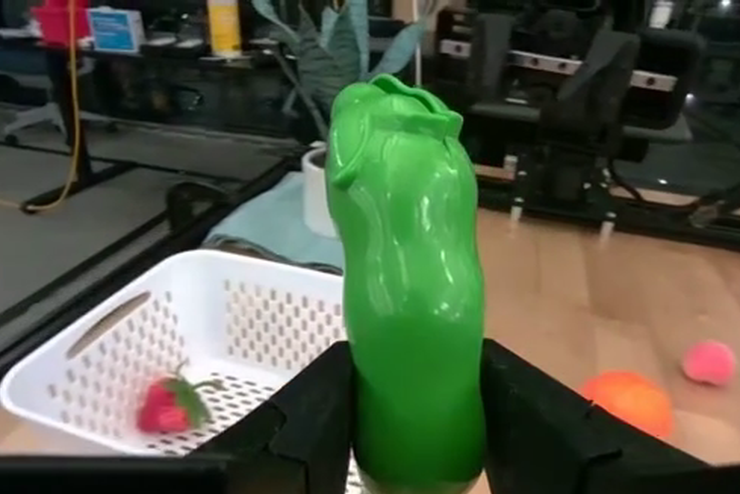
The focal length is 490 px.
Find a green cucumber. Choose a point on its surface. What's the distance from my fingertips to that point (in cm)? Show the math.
Where the fingertips would meet: pixel (416, 363), depth ≈ 11.0 cm
Green cucumber: pixel (403, 259), depth ≈ 8.1 cm
Ahead = object depth - fingertip depth = 8.1 - 11.0 = -2.9 cm
Right of the fingertips ≈ -0.5 cm
Down from the fingertips ≈ -2.2 cm
Total distance = sqrt(ahead^2 + right^2 + down^2) = sqrt((-2.9)^2 + (-0.5)^2 + (-2.2)^2) = 3.7 cm
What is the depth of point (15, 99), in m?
3.441
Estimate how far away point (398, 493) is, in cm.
8.5
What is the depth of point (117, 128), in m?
3.576
